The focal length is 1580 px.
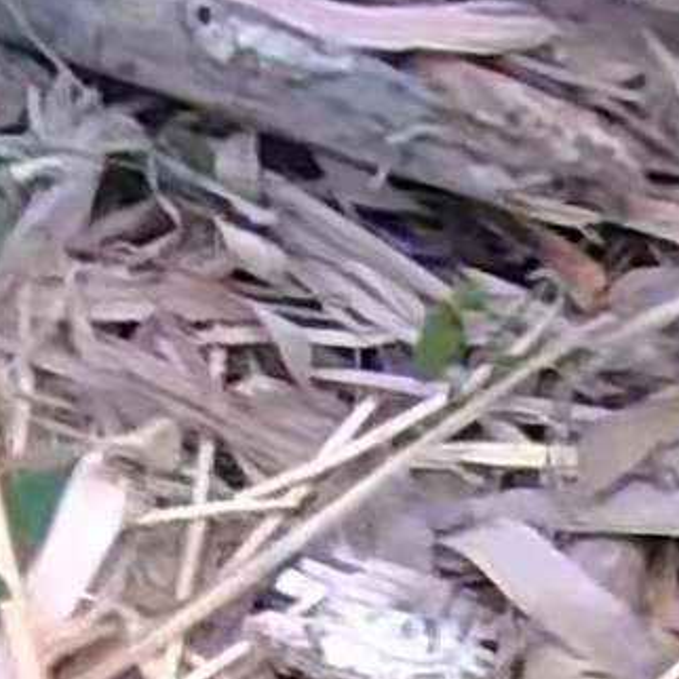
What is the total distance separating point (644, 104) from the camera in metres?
0.665

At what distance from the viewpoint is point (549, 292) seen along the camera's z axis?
604 millimetres

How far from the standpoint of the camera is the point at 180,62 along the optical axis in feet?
2.216

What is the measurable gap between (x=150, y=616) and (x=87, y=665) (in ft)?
0.100

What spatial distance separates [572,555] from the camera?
0.584 meters

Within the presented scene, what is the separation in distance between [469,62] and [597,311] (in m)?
0.128

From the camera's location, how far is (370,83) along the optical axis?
0.648 metres

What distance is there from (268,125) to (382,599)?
0.212 meters

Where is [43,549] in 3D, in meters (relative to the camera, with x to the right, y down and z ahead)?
(-0.112, 0.079, 0.591)

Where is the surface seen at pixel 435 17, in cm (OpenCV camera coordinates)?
(4.0, -13.6, 67.8)

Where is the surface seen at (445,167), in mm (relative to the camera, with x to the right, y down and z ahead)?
(41, -67, 622)

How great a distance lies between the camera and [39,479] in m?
0.612

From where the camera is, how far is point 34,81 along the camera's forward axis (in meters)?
0.707

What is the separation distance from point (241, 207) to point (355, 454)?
0.122 meters

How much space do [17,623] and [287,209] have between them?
0.219 metres

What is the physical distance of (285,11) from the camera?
0.672 metres

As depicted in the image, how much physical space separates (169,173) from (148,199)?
0.047ft

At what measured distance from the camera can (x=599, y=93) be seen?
66.8 cm
